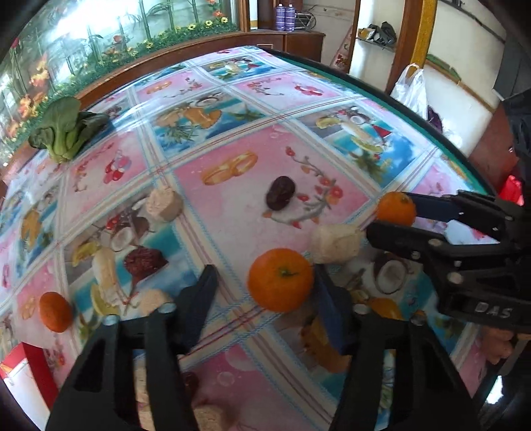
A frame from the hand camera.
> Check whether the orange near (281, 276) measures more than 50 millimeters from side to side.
no
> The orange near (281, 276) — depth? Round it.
It's 4 inches away.
